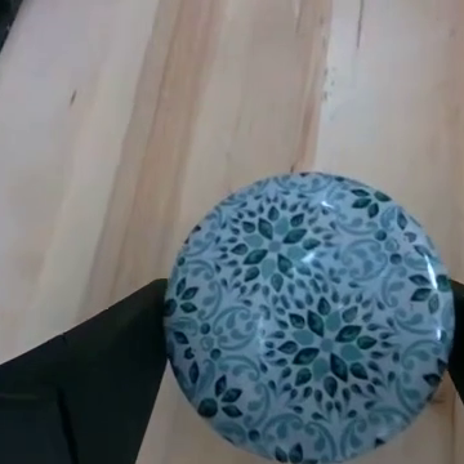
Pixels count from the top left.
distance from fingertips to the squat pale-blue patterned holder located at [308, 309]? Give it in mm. 18 millimeters in a straight line.
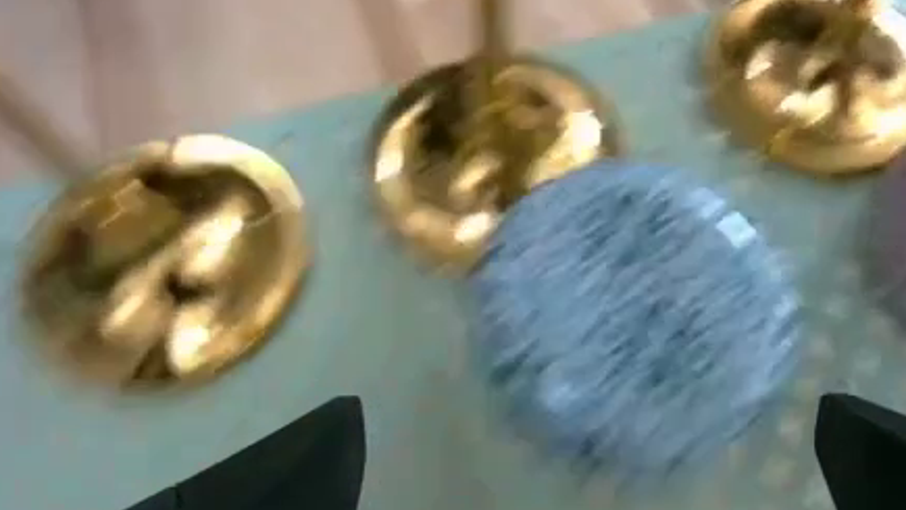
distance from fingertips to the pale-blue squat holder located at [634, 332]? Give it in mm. 22 millimeters in a straight line.
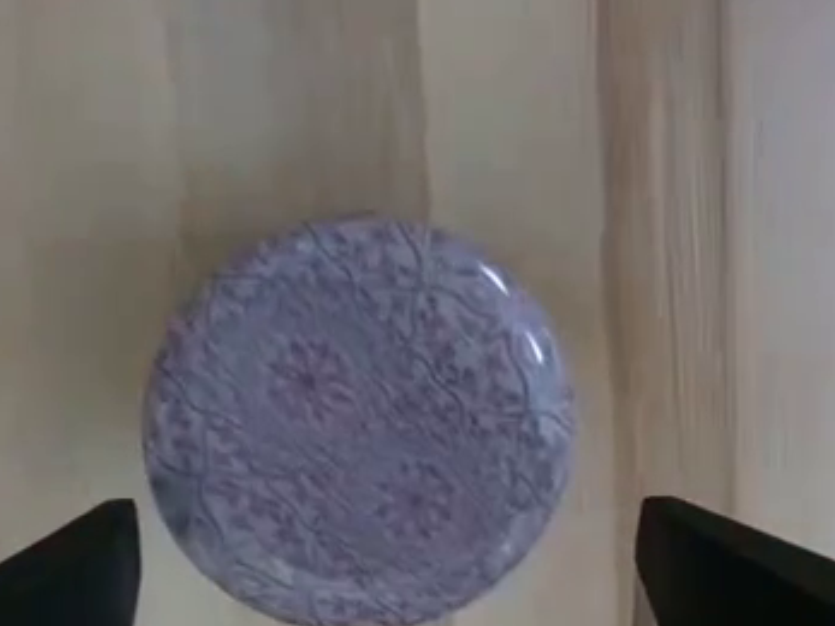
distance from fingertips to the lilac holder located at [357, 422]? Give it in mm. 18 millimeters in a straight line.
